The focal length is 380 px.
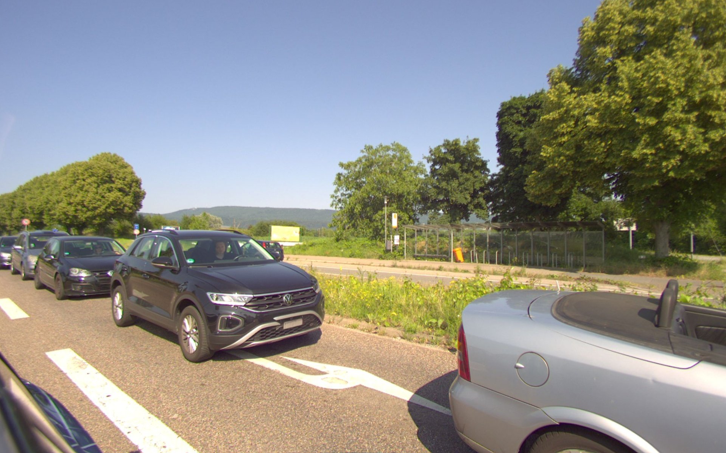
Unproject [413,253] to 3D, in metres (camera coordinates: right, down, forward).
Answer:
(3.92, 2.05, 28.93)

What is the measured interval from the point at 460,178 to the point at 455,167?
117 centimetres

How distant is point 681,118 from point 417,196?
67.2 feet

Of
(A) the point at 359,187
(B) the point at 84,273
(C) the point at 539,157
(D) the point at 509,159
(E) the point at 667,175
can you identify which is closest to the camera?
(B) the point at 84,273

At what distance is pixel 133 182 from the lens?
70.2 meters

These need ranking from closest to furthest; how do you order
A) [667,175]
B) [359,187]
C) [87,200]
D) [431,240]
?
1. [667,175]
2. [431,240]
3. [359,187]
4. [87,200]

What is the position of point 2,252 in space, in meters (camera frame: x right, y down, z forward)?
(-15.48, 1.07, 16.03)

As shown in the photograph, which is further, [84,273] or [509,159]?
[509,159]

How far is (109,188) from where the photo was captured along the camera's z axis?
67604 millimetres

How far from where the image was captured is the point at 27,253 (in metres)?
12.2

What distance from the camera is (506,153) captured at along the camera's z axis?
29768mm

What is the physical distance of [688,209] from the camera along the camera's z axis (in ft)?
60.1

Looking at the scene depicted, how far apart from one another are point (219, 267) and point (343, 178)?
33821 mm

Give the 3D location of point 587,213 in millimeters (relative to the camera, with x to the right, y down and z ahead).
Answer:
(19919, -1105, 33807)

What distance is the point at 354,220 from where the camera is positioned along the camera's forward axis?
34.4 m

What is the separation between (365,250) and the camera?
3034cm

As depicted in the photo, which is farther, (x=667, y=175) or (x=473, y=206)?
(x=473, y=206)

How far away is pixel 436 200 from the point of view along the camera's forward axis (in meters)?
33.8

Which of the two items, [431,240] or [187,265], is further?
[431,240]

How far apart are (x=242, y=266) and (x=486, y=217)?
2901 centimetres

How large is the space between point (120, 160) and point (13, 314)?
78131 millimetres

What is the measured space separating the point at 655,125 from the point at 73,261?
2015 cm

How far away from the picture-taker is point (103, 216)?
6627cm
